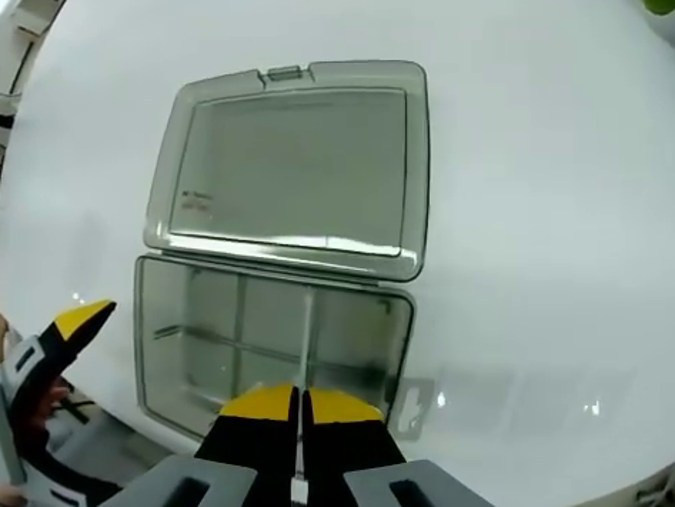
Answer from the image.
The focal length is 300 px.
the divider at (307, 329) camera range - 18 centimetres
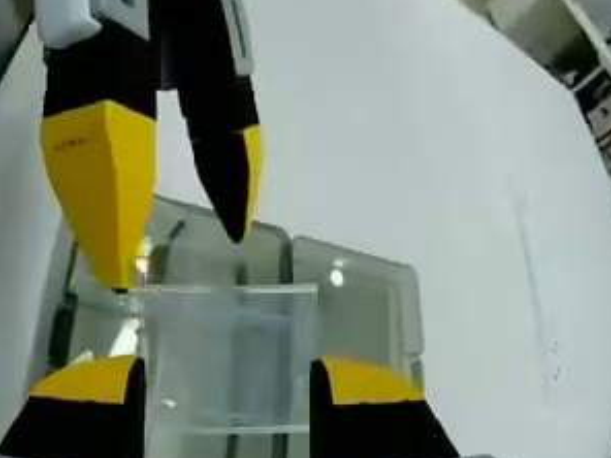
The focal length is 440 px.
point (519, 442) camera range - 37 centimetres
